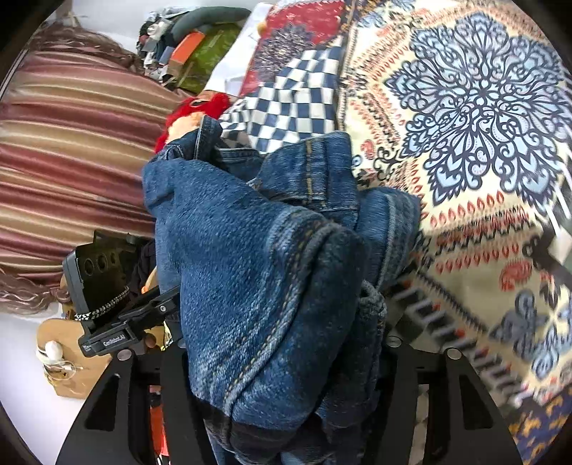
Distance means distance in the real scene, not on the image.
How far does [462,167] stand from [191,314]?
0.425 feet

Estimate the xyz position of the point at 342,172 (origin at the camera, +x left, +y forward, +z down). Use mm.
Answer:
(-28, 108, -35)

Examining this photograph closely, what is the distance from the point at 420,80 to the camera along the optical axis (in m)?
0.081

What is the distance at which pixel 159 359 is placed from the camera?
69 mm

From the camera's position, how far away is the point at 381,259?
0.303 ft

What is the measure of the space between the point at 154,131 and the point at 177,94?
1.032ft

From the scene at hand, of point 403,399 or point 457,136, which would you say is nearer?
point 403,399

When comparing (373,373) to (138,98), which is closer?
(373,373)

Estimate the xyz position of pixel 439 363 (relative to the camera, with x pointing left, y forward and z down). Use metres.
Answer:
(-0.059, 0.061, 0.048)

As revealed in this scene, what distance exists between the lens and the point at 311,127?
150mm

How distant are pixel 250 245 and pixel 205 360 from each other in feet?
0.132

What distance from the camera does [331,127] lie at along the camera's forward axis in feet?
0.453

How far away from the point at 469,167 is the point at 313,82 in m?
0.132

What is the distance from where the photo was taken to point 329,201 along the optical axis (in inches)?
4.24

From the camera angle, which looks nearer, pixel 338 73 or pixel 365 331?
pixel 365 331

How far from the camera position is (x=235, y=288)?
2.44 inches

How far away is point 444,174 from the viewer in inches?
3.32

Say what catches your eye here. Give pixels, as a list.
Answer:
- patterned patchwork bedspread (465,107)
- striped curtain (71,143)
